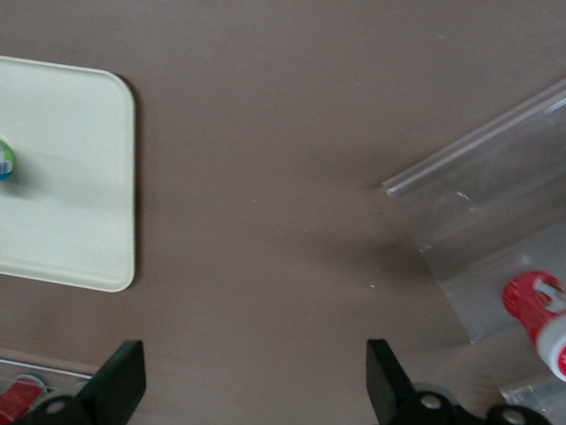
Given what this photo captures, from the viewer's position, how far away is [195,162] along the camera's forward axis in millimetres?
425

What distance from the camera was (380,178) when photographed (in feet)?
1.354

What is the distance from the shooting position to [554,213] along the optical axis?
1.341 ft

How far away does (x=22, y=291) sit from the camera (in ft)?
1.655

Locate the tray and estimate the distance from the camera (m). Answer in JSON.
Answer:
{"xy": [60, 202], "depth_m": 0.454}

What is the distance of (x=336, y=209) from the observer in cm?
42.9

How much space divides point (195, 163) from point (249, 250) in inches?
4.72

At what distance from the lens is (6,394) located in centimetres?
52.9

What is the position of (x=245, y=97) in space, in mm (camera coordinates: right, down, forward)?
(-39, -120, 396)

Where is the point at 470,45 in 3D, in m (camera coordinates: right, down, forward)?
(0.180, -0.160, 0.362)

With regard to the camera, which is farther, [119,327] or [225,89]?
[119,327]

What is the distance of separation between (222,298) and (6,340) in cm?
33.1

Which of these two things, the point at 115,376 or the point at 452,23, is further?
the point at 452,23

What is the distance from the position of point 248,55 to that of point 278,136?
0.283ft

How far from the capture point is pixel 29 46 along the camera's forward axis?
39.6cm

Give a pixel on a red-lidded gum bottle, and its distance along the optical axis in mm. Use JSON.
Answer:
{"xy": [554, 325], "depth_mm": 276}

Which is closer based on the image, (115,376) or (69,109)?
(115,376)

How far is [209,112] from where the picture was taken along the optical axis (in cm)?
40.4

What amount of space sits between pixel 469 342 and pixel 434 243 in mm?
147

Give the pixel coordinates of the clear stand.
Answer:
(514, 202)
